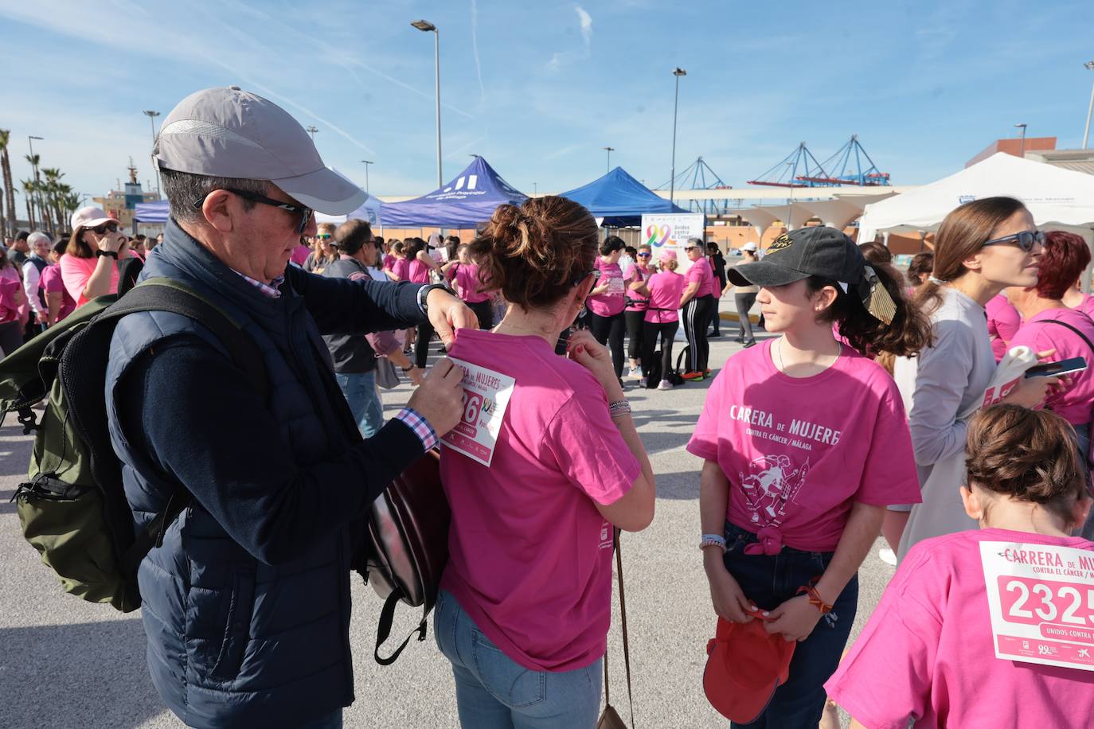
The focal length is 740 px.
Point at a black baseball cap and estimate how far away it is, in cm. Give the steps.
Pixel: (822, 265)
Edges: (730, 269), (892, 299)
Size in pixels = √((892 - 730)² + (299 - 269)²) = 165 px
Real size ≈ 28.4 cm
Depth = focal length × real size / size in pixels = 740 × 28.4 / 165 = 127.4 cm
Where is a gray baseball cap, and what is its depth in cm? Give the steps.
Pixel: (252, 148)
Edges: (169, 115), (368, 196)
Size in pixels = √((368 - 169)² + (196 - 115)²) = 215 px
Real size ≈ 26.8 cm
Depth = focal length × real size / size in pixels = 740 × 26.8 / 215 = 92.2 cm
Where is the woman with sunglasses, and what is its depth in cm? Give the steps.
Pixel: (959, 354)
Edges: (900, 558), (1001, 196)
Size in pixels = √((1001 - 900)² + (558 - 196)²) = 376 px
Real size ≈ 79.2 cm
Depth = focal length × real size / size in pixels = 740 × 79.2 / 376 = 155.9 cm
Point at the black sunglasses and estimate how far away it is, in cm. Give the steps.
Pixel: (269, 202)
Edges: (195, 200), (312, 214)
Size in pixels = √((312 - 195)² + (214 - 200)²) = 118 px
Real size ≈ 15.7 cm
Depth = focal length × real size / size in pixels = 740 × 15.7 / 118 = 98.5 cm
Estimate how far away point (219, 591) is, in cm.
92.3
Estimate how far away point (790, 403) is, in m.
1.279
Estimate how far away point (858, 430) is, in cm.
122.9
